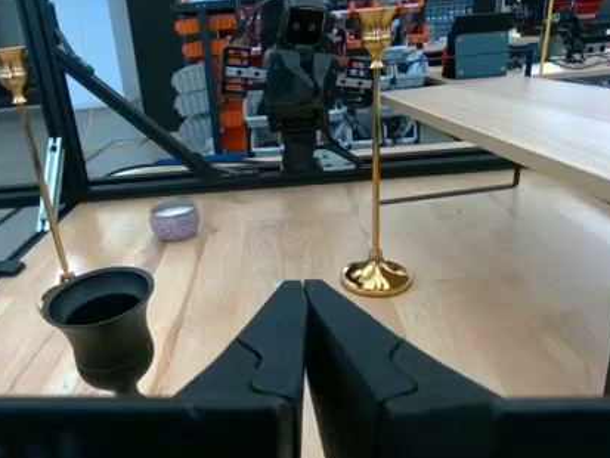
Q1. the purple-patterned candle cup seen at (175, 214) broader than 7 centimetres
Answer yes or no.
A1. no

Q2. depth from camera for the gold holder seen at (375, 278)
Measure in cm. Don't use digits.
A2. forty-four centimetres

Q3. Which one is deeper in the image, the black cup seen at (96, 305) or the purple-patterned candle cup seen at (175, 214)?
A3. the purple-patterned candle cup

